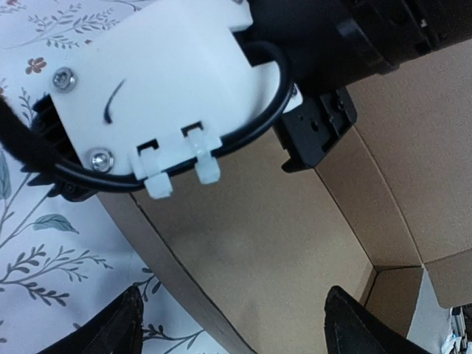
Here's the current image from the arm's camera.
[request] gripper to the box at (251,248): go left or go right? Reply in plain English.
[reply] The box at (251,248)? right.
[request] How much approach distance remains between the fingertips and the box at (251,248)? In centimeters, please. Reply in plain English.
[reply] I'd say 7.6cm.
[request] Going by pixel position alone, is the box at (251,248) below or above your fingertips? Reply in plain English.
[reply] In the image, the box at (251,248) is above the fingertips.
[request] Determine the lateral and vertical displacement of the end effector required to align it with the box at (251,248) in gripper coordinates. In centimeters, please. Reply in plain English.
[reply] Shift 1.3cm to the right and 3.7cm down.
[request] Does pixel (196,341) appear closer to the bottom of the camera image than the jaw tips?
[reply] Yes.
